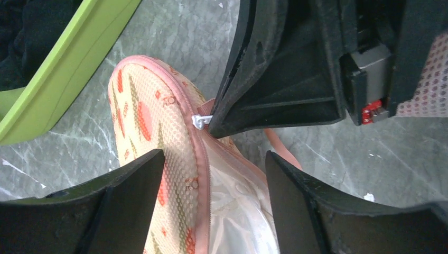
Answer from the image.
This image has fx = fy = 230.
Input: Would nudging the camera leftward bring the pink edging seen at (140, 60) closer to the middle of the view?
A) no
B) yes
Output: B
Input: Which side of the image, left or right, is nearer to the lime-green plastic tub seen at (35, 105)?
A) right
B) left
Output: B
